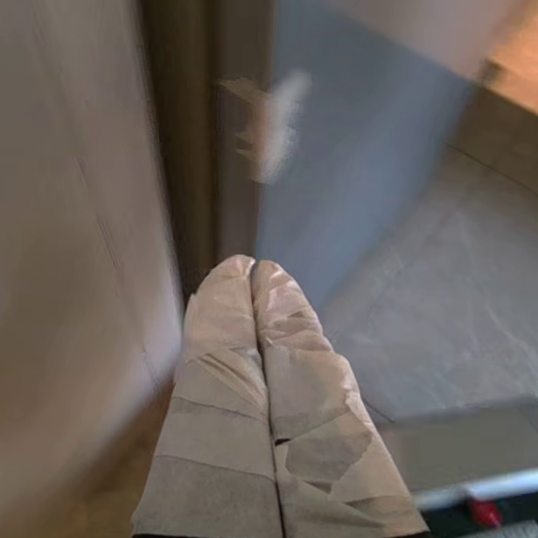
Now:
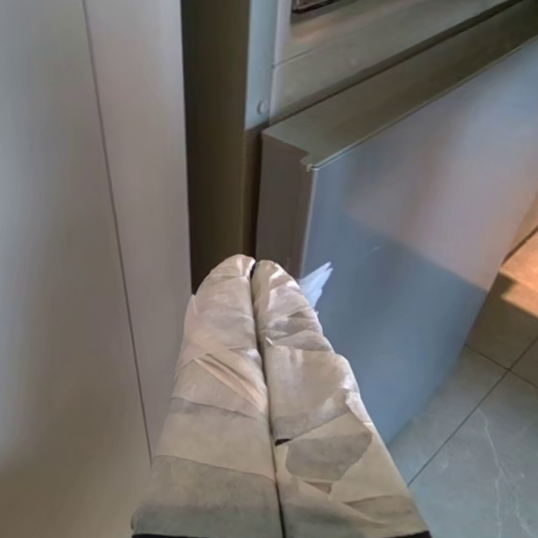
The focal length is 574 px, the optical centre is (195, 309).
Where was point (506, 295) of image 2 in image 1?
[491, 84]
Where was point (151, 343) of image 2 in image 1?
[109, 177]
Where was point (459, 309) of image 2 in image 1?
[443, 105]
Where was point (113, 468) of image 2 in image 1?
[88, 310]
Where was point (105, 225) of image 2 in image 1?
[29, 40]
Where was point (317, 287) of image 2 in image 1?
[289, 96]
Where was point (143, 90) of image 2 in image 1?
out of view
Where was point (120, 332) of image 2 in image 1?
[71, 170]
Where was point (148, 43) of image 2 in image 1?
out of view
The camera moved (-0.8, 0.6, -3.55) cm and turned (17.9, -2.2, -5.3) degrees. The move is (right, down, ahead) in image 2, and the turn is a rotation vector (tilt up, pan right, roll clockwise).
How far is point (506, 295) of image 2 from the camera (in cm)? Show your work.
Same point in image 1: (491, 84)
Lens distortion: small
Without the rotation = (491, 84) rotated by (-17.9, 2.2, 5.3) degrees = (511, 299)
Shift in x = 511 - 506 = 5 px, too small to triangulate
Depth by eye ≈ 138.4 cm
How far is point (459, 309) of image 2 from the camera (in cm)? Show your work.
Same point in image 1: (443, 105)
Lens distortion: small
Without the rotation = (443, 105) rotated by (-17.9, 2.2, 5.3) degrees = (465, 314)
Shift in x = 465 - 459 = 6 px, too small to triangulate
Depth by eye ≈ 89.9 cm
